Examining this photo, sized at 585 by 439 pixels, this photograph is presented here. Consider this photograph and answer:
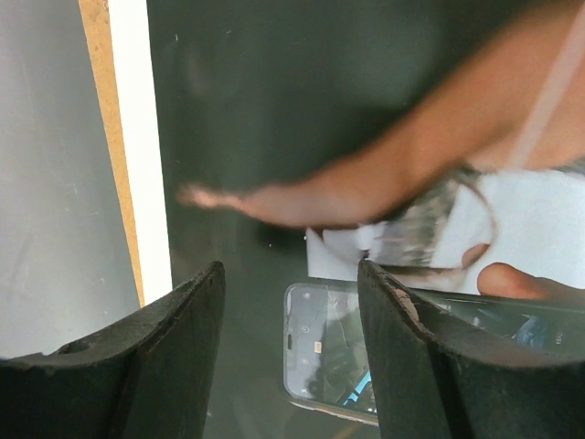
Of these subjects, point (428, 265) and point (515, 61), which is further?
point (428, 265)

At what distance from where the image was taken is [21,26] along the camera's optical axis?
6.08 inches

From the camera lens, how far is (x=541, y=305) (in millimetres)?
127

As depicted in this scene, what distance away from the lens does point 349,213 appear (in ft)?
0.45

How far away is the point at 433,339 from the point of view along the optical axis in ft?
0.25

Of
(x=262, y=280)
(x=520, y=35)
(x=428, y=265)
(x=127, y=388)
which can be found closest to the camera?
(x=127, y=388)

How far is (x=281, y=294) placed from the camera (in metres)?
0.16

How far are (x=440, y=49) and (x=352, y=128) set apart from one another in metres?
0.03

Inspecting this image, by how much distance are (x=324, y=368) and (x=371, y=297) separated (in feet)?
0.20

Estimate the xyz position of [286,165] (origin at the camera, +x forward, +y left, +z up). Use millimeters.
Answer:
(140, 2, 19)

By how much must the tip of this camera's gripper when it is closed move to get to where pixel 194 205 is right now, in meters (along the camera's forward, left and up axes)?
(0.011, 0.039, 0.025)

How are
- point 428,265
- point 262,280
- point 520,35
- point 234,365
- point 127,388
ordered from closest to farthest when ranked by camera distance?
point 127,388, point 520,35, point 428,265, point 262,280, point 234,365

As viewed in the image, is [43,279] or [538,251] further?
[43,279]

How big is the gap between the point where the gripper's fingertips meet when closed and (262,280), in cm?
1.8

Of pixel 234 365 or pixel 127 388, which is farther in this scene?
pixel 234 365

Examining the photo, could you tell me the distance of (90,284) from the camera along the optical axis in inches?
7.96

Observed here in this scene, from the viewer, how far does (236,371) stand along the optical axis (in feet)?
0.61

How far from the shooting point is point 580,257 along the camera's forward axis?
117 millimetres

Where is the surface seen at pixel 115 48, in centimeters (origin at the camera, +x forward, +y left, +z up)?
(14.5, 6.5, 6.3)

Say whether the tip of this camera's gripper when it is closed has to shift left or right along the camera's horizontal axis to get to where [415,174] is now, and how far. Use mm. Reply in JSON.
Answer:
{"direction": "right", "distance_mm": 40}

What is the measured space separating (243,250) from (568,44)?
0.403ft

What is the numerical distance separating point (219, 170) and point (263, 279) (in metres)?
0.05

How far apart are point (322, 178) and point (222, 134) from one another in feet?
0.13

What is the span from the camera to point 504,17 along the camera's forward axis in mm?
103

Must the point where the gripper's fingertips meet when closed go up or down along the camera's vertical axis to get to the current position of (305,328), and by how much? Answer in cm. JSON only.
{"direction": "down", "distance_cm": 2.6}

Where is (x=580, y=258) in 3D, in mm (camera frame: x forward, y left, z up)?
(117, -87, -12)

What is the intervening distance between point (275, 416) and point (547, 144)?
162 millimetres
